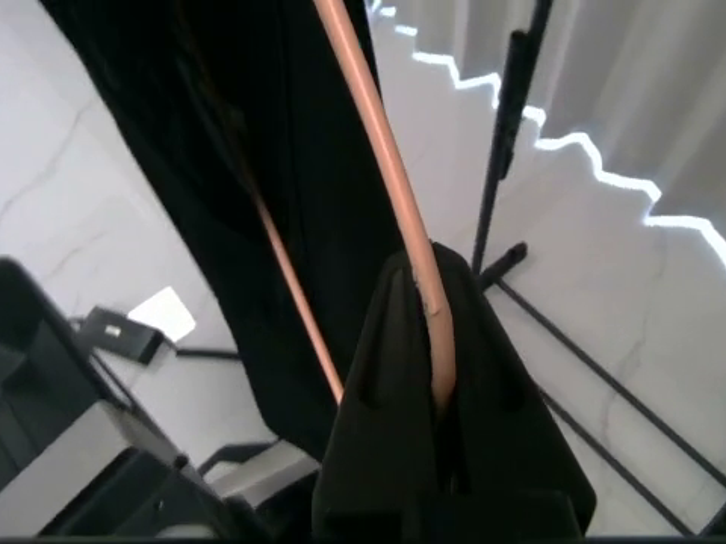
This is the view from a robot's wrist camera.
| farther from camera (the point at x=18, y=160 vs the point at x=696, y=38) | point at x=18, y=160 |
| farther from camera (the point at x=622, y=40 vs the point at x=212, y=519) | point at x=622, y=40 |
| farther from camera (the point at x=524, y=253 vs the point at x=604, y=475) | point at x=524, y=253 |
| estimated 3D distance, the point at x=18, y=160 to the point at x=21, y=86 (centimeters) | 33 |
